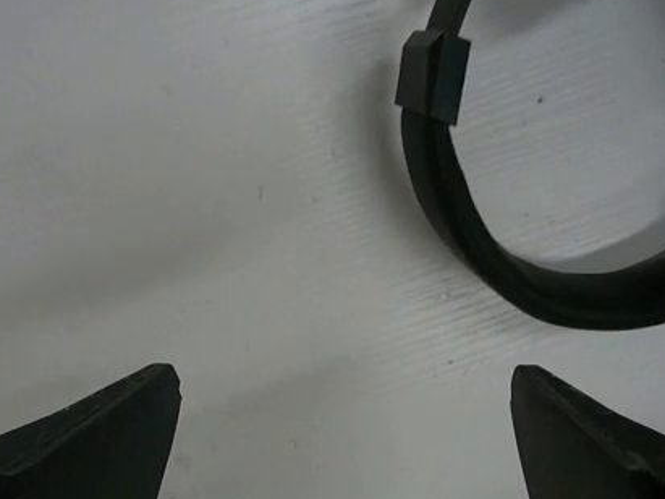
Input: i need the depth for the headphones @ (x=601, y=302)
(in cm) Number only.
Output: 23.4
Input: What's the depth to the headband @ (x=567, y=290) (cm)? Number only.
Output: 23.4
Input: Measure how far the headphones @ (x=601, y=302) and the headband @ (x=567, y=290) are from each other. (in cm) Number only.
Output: 1.4
